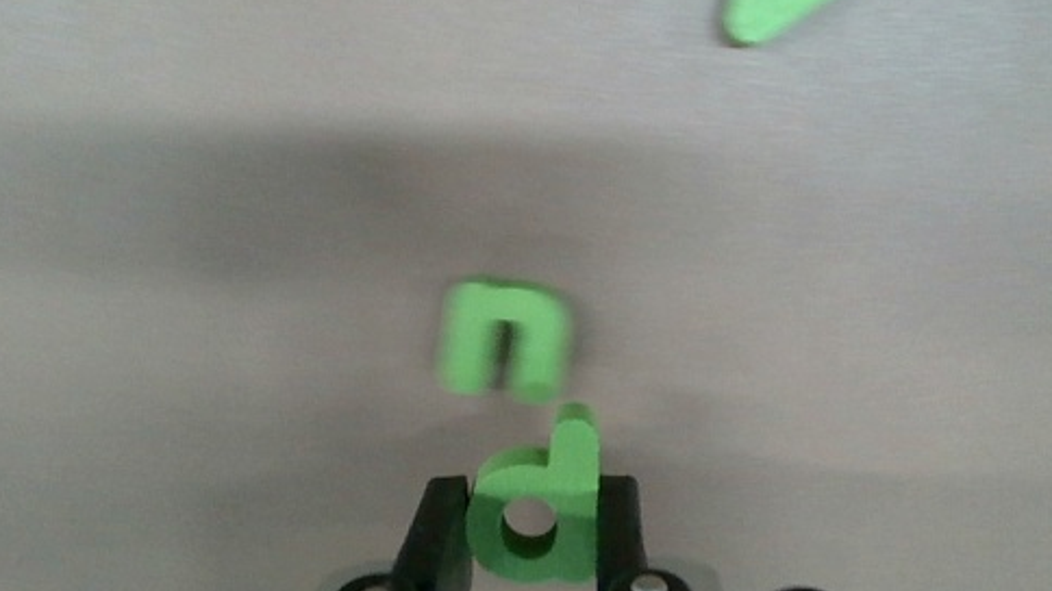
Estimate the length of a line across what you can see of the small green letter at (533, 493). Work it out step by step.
Actual span ≈ 2.1 cm
Edge pixels: (474, 493), (596, 493)
Span in the image = 596 - 474 = 122 px
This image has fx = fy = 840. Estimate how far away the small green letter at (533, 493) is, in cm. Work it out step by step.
Distance from the camera = focal length · actual span / span in the image = 840 · 2.1 / 122 = 14.5 cm
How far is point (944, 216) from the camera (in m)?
0.172
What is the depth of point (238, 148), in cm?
17.1
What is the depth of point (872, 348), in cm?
17.6
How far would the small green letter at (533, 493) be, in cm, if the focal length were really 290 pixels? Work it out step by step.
Distance from the camera = focal length · actual span / span in the image = 290 · 2.1 / 122 = 5.0 cm
